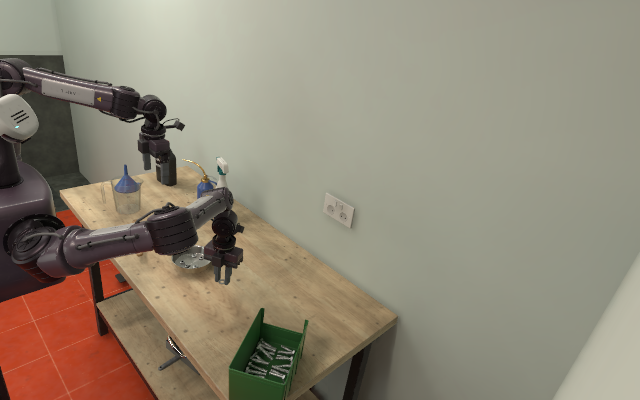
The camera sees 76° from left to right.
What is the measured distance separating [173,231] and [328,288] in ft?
2.67

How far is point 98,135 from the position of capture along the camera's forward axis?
3.35 meters

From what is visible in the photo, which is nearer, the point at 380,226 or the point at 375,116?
the point at 375,116

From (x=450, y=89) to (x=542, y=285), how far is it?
0.58 meters

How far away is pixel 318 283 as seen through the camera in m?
1.55

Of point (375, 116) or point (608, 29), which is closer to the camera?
point (608, 29)

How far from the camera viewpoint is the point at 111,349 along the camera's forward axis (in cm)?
223.1

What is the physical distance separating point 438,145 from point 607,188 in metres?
0.43

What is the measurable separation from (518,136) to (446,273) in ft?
1.55

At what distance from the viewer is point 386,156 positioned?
4.355ft

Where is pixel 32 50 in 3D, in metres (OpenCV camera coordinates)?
(-2.374, -1.235, 3.364)

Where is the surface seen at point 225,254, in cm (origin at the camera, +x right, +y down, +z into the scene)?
(-28.2, 16.3, 121.6)

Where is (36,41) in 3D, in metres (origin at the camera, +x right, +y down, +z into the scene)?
(-2.337, -1.307, 3.358)

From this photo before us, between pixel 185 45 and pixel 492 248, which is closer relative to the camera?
pixel 492 248

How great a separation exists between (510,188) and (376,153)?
0.44m

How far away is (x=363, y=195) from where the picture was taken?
1.44 metres

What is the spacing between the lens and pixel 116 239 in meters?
0.85

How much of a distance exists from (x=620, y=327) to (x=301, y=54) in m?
1.51

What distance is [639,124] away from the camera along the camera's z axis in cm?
84.8

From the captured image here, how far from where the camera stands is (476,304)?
1.22 meters

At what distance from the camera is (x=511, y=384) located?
47.27 inches

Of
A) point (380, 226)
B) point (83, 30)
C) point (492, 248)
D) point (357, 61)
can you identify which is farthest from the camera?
point (83, 30)

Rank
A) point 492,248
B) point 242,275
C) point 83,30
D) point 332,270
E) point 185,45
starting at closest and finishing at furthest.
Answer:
point 492,248 < point 242,275 < point 332,270 < point 185,45 < point 83,30
